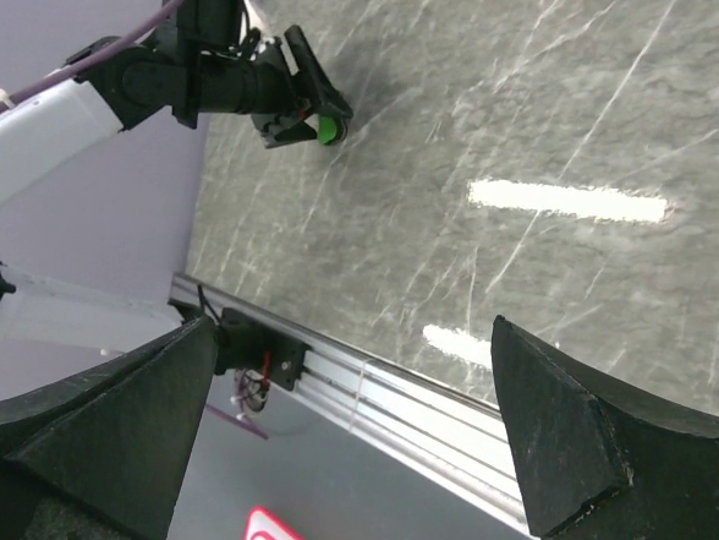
Question: I want the one farther from the camera, the surface at (99, 137) or the surface at (236, 172).
Answer: The surface at (236, 172).

Question: Which would the camera see as farther away: the surface at (253, 458) or the surface at (92, 511)?
Answer: The surface at (253, 458).

Question: So how far away from us is the surface at (706, 134) in this picture, in mm?
Answer: 355 millimeters.

Question: I need to know: is the surface at (497, 474) over 300 millimeters from the camera?
Answer: Yep.

